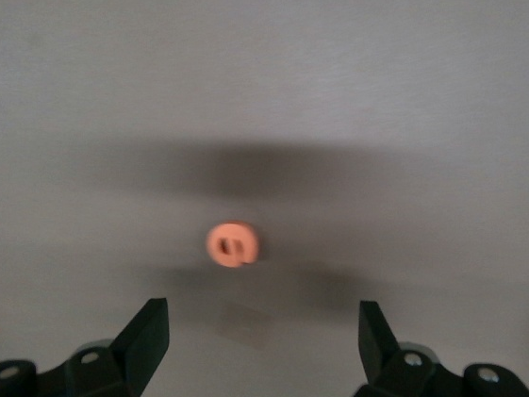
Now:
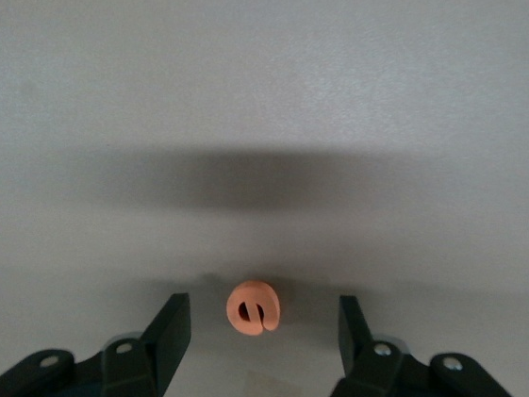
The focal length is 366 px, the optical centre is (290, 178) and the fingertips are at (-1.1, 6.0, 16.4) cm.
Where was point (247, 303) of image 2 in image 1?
[226, 237]
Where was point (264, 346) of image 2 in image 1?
[241, 277]
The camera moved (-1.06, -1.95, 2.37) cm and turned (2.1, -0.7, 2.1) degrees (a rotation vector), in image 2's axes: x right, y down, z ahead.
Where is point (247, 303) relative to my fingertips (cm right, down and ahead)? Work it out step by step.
Same point in image 1: (226, 237)
Lens distortion: small
Corrected for the turn = (226, 237) rotated by (-2.1, 0.7, -2.1) degrees = (233, 253)
Shift in y = 253 − 303 = -50 px
Pixels from centre = 253 − 178 = 75 px
Depth = (focal length × move down − pixels from centre × move ahead) / shift = (366 × (-1.95) − 75 × 2.37) / (-50) = (-713.7 − 177.75) / (-50) = -891.45 / (-50) = 17.8 cm
Right of the camera = (x − centre x) × depth / focal length = (247 − 290) × 17.8 / 366 = -2.1 cm
Down from the camera = (y − centre y) × depth / focal length = (303 − 178) × 17.8 / 366 = 6.1 cm
Offset = (right, down, depth) − fingertips = (-2.1, 6.1, 17.8) − (-1.1, 6.0, 16.4) = (-1.0, 0.1, 1.4) cm
Would the fingertips close on that exact spot? maybe
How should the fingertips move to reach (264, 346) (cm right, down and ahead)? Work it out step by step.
Same point in image 1: (241, 277)
Lens distortion: small
Corrected for the turn = (241, 277) rotated by (-2.1, 0.7, -2.1) degrees = (249, 293)
Shift in y = 293 − 346 = -53 px
Pixels from centre = 293 − 178 = 115 px
Depth = (focal length × move down − pixels from centre × move ahead) / shift = (366 × (-1.95) − 115 × 2.37) / (-53) = (-713.7 − 272.55) / (-53) = -986.25 / (-53) = 18.6 cm
Right of the camera = (x − centre x) × depth / focal length = (264 − 290) × 18.6 / 366 = -1.3 cm
Down from the camera = (y − centre y) × depth / focal length = (346 − 178) × 18.6 / 366 = 8.5 cm
Offset = (right, down, depth) − fingertips = (-1.3, 8.5, 18.6) − (-1.1, 6.0, 16.4) = (-0.2, 2.5, 2.2) cm
Would the fingertips close on that exact spot? no
